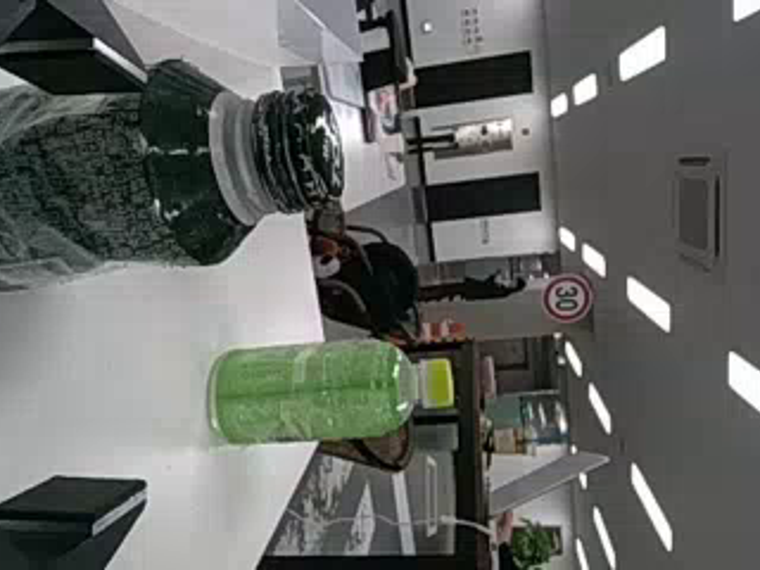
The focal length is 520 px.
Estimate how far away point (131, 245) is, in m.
0.153
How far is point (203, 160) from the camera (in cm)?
14.4
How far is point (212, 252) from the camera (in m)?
0.161
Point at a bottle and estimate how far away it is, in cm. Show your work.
Pixel: (131, 176)
Edge pixels: (139, 94), (161, 264)
Size in pixels = sqrt((161 - 139)^2 + (264 - 94)^2) = 171 px
True size: about 4.9 cm
Depth = focal length * true size / size in pixels = 520 * 4.9 / 171 = 14.9 cm
